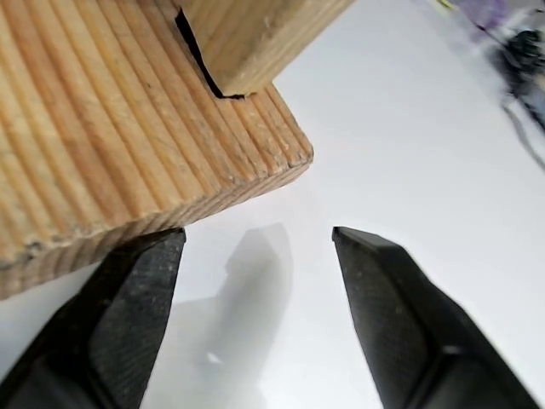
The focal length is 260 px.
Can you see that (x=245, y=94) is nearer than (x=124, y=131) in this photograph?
No

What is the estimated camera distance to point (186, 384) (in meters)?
0.09

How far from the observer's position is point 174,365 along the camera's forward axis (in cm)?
8.9

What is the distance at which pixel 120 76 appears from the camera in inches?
3.39

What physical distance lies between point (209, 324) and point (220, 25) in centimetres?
10.9

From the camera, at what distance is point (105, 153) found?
7.5 centimetres

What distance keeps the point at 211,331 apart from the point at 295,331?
0.04 metres

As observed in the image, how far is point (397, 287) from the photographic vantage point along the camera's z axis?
0.06 m

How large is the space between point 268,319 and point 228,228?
0.140ft

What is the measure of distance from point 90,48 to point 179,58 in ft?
0.10

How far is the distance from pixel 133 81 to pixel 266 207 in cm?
7.4

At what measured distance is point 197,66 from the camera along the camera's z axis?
10.3cm

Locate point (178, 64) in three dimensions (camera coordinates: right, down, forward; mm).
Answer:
(-34, -59, 99)

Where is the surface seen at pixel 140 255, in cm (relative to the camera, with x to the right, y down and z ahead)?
(-3.4, 1.0, 6.9)

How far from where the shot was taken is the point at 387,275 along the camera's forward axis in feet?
0.21

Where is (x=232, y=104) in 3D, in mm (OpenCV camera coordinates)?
(-15, -47, 106)

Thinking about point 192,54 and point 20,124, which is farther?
point 192,54

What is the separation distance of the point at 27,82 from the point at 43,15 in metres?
0.03

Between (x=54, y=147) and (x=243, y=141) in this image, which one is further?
(x=243, y=141)

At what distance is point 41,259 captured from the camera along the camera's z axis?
0.06m

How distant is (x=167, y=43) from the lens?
0.10 metres
